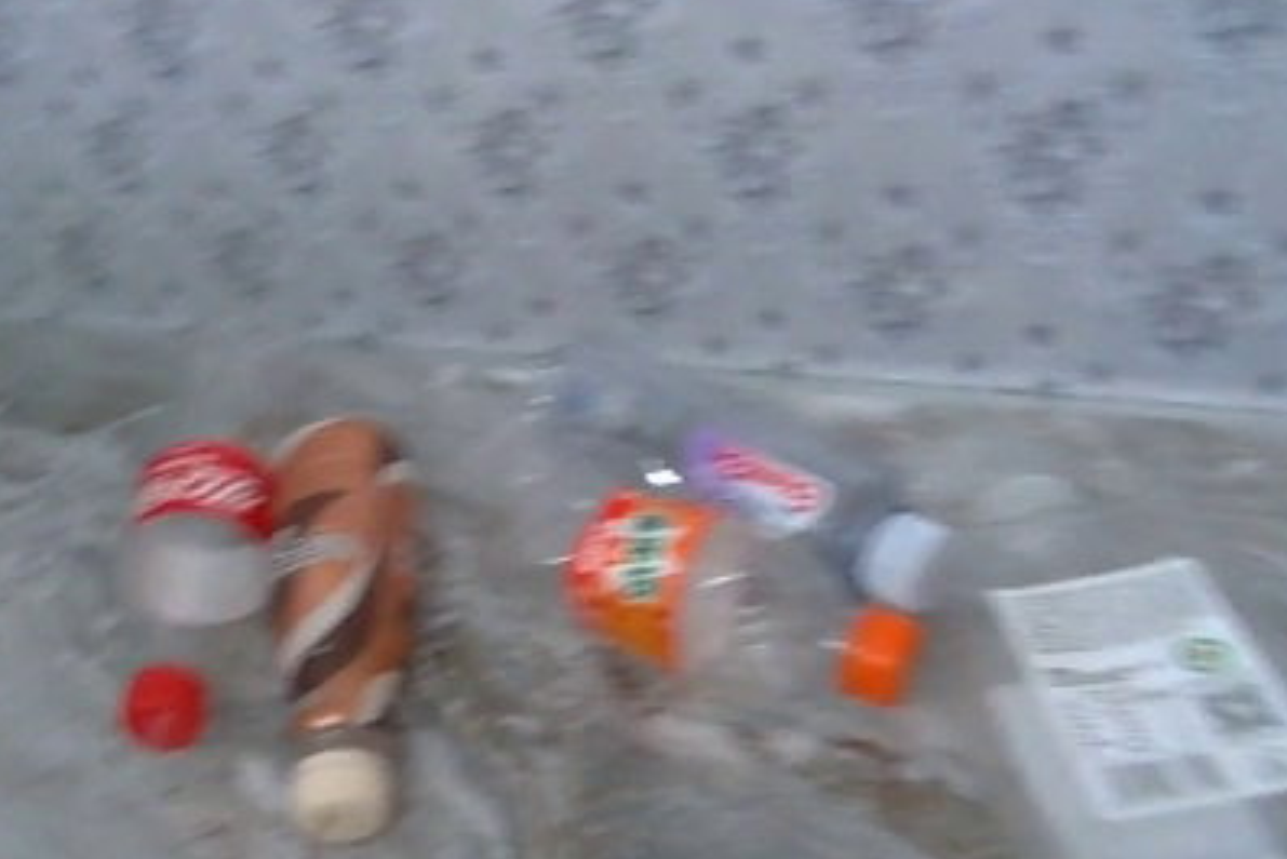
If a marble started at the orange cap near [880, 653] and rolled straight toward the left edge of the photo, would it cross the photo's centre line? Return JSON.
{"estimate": "yes"}
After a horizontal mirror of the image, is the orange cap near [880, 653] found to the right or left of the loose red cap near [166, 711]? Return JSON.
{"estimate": "left"}
